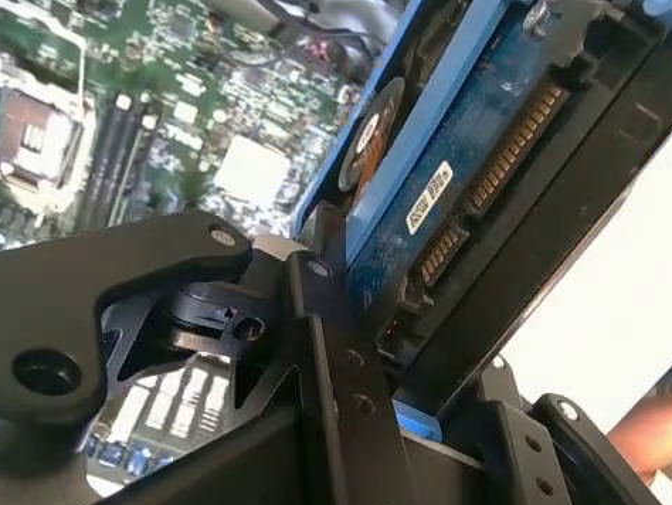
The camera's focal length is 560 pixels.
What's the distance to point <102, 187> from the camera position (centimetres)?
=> ~46.1 cm
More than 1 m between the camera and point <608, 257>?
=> nope
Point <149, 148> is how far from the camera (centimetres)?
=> ~44.9 cm
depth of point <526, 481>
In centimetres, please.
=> ~8.4 cm
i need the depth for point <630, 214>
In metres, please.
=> ~0.495 m
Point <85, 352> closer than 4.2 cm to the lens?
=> nope
